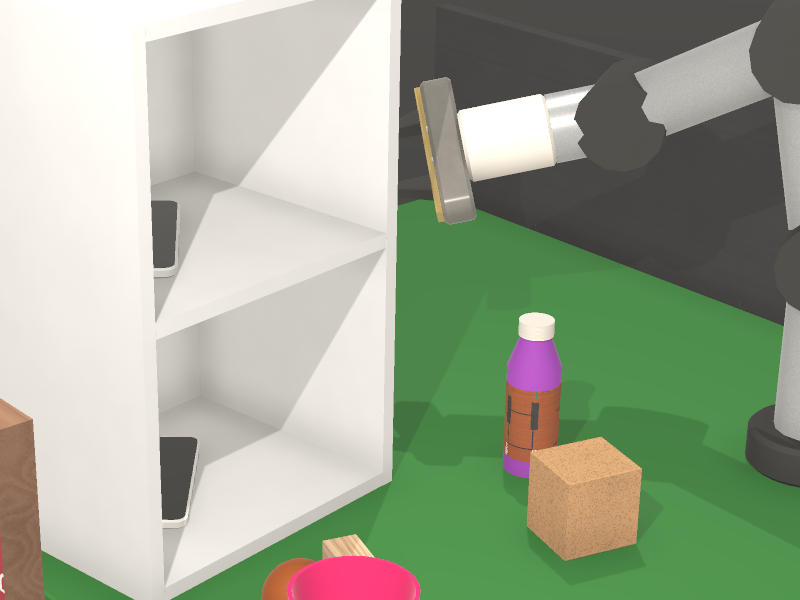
Input: Straight-line distance, pixel (x=789, y=460) to the bottle @ (x=531, y=393)? (in centimetres) Digits only.
Output: 23
Input: How far is the box @ (x=583, y=498) from where the picture was taken? (in centimetres) Digits only.
Output: 145
Input: dist pixel (x=541, y=129) to the box @ (x=583, y=498)? (in centimetres) Digits only.
Output: 34
Input: What's the camera's distance to pixel (x=593, y=297)? (in centimetres) Digits only.
Output: 196
